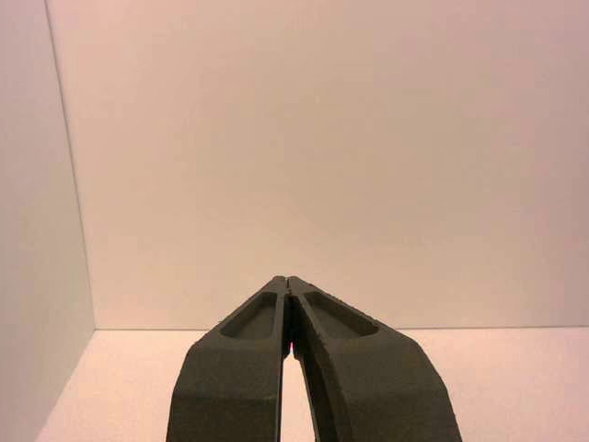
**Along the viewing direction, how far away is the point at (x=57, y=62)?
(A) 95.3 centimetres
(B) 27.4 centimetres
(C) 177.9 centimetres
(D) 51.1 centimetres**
D

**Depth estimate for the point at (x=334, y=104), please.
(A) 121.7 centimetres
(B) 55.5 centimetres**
B

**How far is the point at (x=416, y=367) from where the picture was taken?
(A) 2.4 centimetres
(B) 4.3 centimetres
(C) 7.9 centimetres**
C

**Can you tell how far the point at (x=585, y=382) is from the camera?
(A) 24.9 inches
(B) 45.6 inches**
A

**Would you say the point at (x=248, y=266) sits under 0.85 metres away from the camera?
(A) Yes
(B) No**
A

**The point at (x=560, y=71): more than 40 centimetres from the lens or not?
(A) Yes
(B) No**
A

